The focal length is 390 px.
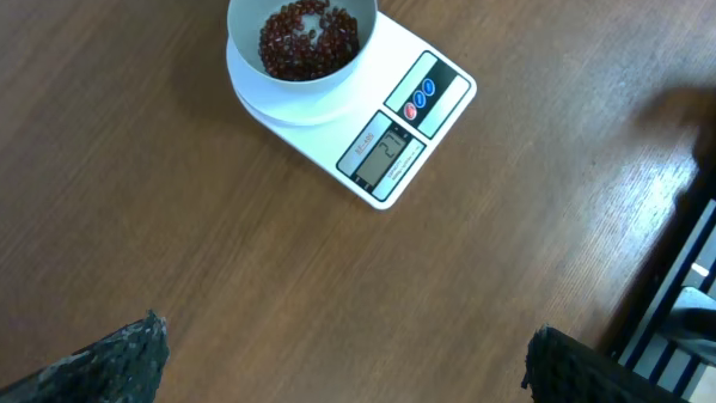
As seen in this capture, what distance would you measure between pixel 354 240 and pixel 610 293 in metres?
0.23

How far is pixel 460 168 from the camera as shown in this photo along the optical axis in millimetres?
369

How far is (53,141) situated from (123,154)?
0.08 m

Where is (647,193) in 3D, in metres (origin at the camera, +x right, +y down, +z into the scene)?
(0.266, -0.008, 0.357)

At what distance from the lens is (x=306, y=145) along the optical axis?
0.35 meters

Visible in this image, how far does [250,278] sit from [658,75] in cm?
43.5

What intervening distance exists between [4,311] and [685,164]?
660 millimetres

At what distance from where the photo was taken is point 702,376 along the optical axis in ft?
1.06

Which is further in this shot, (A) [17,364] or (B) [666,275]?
(A) [17,364]

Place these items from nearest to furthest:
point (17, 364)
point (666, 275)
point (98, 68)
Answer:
point (666, 275) < point (17, 364) < point (98, 68)

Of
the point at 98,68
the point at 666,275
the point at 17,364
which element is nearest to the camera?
the point at 666,275

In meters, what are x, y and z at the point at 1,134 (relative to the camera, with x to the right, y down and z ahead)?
(-0.373, -0.070, 0.399)

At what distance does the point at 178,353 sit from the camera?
0.35m

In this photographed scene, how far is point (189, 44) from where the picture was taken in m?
0.41

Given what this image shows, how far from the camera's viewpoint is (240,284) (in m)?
0.36

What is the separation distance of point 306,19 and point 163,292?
285mm

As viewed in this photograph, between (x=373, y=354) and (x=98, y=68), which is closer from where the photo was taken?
(x=373, y=354)

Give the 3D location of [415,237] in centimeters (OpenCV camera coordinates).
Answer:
(5.3, 3.3, 35.9)

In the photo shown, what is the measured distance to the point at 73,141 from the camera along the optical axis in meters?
0.39

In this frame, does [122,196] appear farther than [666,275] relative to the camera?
Yes

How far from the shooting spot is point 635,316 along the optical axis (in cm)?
32.9

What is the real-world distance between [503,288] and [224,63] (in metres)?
0.35

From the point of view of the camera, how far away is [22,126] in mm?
399
